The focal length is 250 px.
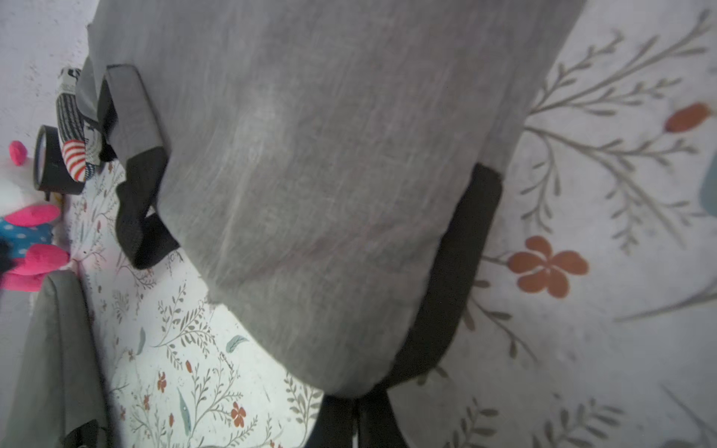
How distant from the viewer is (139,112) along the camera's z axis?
0.155m

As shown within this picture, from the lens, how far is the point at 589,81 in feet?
0.250

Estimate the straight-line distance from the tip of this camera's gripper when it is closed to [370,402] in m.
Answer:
0.027

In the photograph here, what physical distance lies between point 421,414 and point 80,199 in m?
0.529

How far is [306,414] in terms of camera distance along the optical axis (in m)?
0.127

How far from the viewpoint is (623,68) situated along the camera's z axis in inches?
2.86

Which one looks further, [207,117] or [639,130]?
[207,117]

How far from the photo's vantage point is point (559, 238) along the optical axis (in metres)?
0.078

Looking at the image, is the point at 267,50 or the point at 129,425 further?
the point at 129,425

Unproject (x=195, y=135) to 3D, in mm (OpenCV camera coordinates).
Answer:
(-87, -43, 136)

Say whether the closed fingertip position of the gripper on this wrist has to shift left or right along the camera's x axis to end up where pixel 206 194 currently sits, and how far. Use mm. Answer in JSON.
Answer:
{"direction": "left", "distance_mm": 77}

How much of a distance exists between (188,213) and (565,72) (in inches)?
6.68

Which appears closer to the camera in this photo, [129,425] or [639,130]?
[639,130]

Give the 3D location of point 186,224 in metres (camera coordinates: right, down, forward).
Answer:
(-0.092, 0.002, 0.136)

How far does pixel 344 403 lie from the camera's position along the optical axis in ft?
0.219

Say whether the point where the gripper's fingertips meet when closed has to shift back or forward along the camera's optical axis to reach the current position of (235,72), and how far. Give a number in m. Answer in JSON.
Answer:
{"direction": "forward", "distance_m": 0.024}

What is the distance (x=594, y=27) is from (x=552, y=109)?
2.4cm

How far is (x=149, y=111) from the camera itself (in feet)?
0.514

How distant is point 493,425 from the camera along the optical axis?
0.084m

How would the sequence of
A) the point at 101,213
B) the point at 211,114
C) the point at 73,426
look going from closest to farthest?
the point at 211,114, the point at 73,426, the point at 101,213

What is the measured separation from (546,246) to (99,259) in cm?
44.8

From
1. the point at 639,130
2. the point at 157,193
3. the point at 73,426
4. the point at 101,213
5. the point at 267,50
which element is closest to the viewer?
the point at 639,130

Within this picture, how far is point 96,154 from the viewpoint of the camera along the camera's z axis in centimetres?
30.6

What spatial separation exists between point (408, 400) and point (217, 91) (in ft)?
0.525

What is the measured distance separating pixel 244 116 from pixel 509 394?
144mm

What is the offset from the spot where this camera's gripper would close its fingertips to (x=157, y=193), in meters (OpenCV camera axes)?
(-0.120, -0.066, 0.056)

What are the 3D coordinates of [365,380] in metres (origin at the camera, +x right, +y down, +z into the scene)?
(0.003, 0.045, 0.076)
